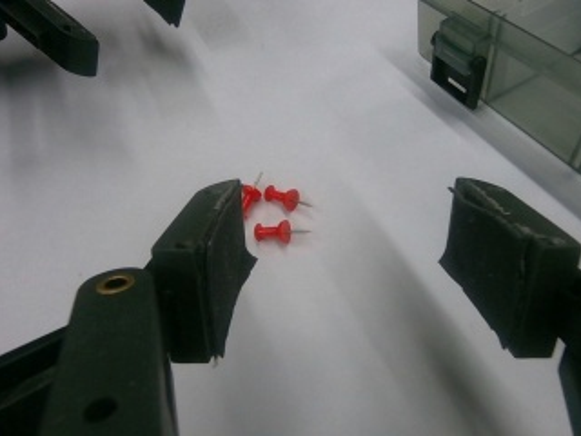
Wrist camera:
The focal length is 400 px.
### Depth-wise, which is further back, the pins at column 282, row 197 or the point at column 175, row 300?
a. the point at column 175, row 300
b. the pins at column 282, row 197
b

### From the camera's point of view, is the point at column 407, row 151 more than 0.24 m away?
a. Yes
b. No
b

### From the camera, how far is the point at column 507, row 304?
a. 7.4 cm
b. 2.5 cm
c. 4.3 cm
a

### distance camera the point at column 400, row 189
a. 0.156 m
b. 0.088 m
a

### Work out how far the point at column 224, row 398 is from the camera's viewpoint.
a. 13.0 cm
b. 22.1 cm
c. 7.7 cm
a

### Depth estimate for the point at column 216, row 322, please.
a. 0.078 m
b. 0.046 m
a

